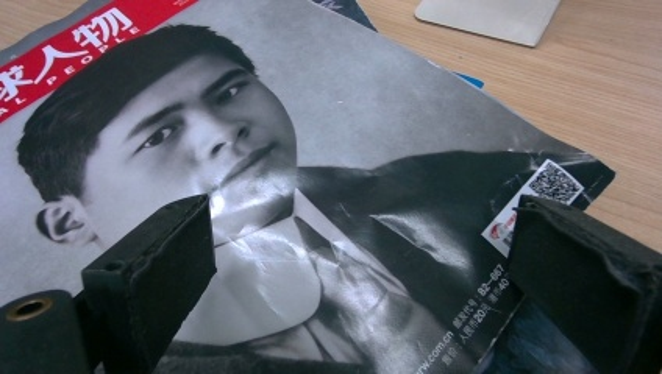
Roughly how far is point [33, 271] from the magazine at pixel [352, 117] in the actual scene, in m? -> Estimated: 0.114 m.
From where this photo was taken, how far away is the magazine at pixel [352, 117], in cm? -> Around 13.1 cm.
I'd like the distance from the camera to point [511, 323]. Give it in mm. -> Point [511, 323] sits about 84 mm away.
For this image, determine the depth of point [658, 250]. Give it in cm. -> It's 13.9 cm away.
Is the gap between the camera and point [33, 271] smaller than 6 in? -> Yep
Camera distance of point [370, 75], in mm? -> It's 140 mm away.
